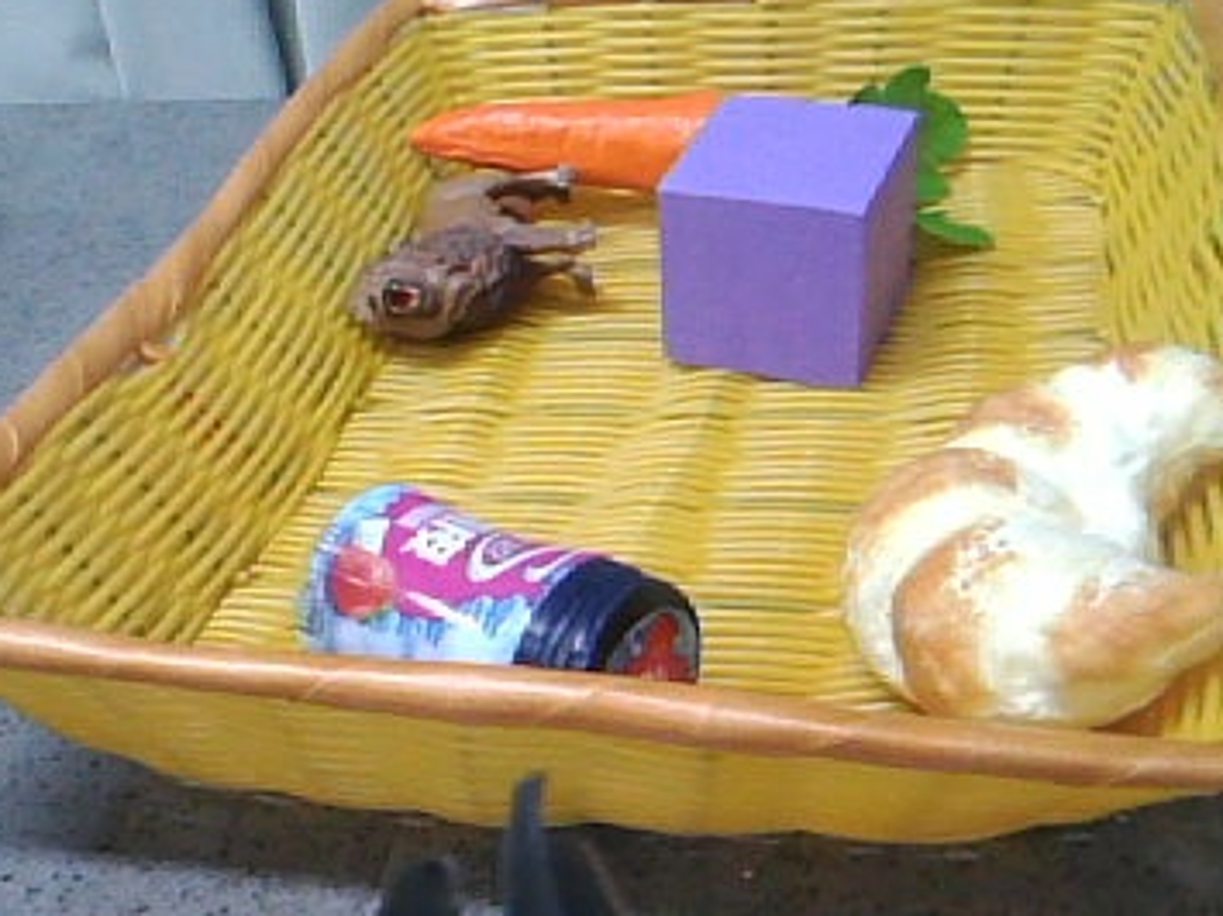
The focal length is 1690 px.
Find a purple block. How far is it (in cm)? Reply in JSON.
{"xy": [787, 204], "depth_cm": 46.1}
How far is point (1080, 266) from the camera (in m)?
0.528
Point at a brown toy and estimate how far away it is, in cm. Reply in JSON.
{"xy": [480, 256], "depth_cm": 52.4}
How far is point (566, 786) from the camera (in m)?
0.328
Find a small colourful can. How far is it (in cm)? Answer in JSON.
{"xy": [411, 583], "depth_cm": 35.8}
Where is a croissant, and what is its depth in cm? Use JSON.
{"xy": [1007, 583], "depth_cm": 32.4}
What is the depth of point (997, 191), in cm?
57.4
